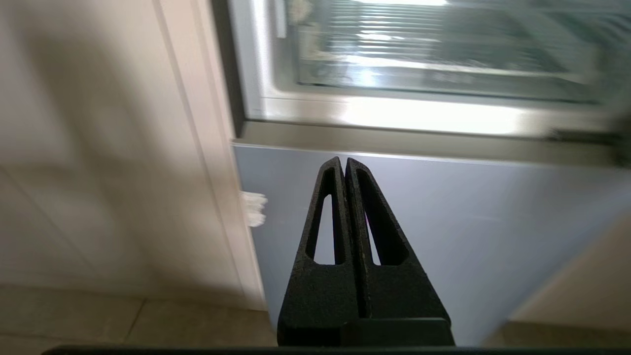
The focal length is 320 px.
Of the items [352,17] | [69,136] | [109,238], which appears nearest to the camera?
[352,17]

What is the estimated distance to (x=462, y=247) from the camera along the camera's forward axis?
0.639 m

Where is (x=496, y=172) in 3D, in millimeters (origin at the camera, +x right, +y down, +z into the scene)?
(278, -1, 499)

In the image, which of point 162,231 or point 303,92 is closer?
point 303,92

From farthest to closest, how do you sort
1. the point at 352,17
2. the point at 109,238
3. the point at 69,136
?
the point at 109,238 > the point at 69,136 > the point at 352,17

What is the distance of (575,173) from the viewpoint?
0.494 m

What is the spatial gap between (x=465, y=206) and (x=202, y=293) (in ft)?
2.845

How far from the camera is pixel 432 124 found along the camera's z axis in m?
0.519

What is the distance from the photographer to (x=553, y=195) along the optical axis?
528 millimetres

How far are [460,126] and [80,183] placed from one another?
777mm

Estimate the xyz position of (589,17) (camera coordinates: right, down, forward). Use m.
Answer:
(0.355, -0.202, 0.422)

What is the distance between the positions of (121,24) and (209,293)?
0.842 m

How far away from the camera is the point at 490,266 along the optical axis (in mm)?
683

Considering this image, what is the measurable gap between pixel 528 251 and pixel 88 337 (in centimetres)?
126.4

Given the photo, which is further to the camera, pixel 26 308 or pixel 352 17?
pixel 26 308

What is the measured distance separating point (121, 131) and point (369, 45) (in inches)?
18.30

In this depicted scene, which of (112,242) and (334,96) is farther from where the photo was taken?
(112,242)

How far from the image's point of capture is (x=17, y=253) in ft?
3.041

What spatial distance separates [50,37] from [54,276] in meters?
0.888

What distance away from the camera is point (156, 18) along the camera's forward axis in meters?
0.440

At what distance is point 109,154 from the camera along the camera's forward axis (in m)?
0.629

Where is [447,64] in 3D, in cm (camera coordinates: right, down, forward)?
(19.1, -16.0, 47.6)

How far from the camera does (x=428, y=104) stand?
49.9 cm
